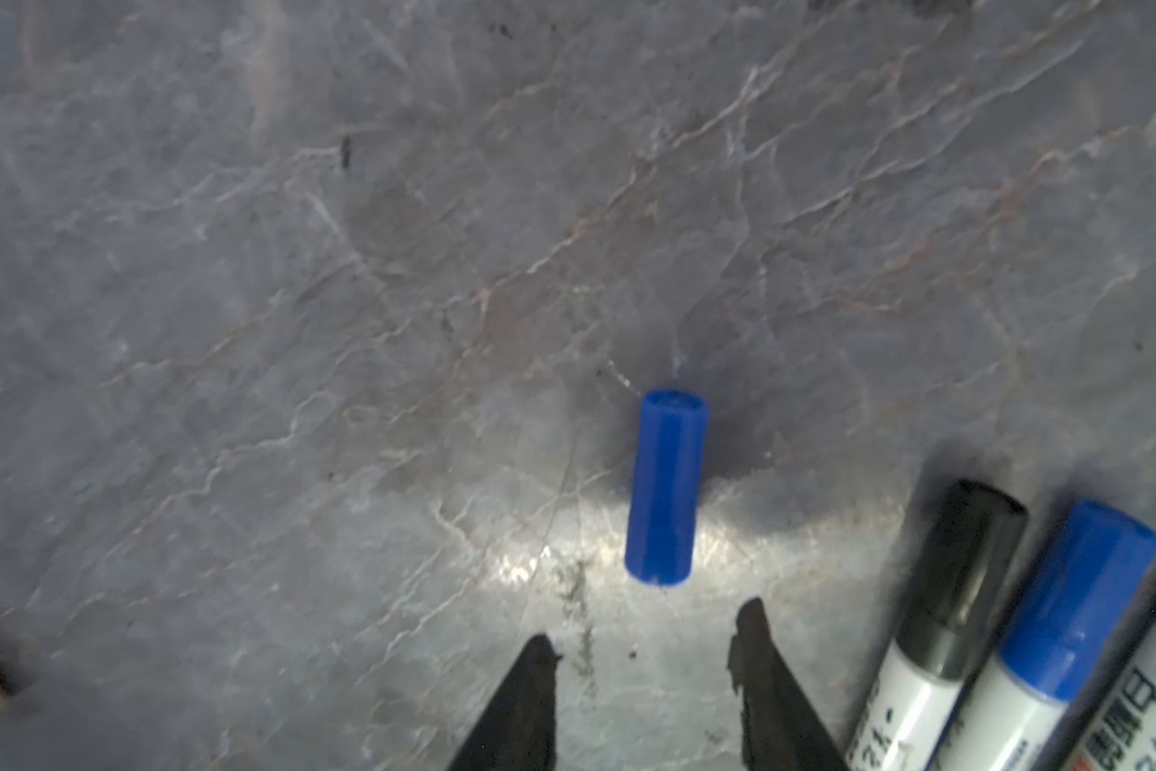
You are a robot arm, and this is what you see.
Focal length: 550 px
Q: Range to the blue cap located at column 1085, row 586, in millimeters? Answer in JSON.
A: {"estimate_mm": 99}
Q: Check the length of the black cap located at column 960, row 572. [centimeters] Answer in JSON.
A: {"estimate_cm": 3.6}
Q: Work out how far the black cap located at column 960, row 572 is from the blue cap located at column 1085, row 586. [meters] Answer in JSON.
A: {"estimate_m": 0.022}
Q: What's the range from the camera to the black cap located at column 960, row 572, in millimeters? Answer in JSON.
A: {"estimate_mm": 102}
